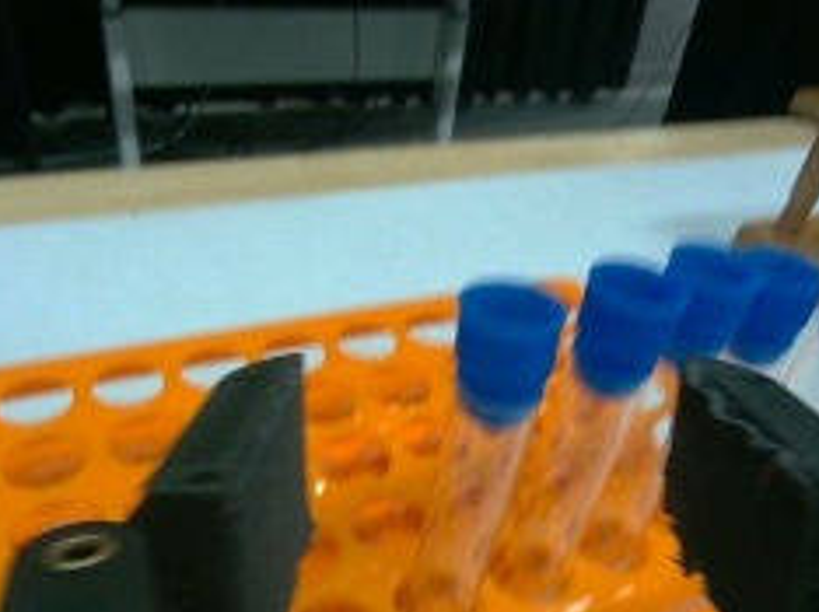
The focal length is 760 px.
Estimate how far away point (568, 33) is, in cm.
242.6
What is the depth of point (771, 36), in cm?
131.3
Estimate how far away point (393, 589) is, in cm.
15.8
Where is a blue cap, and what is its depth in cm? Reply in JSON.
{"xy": [509, 323], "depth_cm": 11.1}
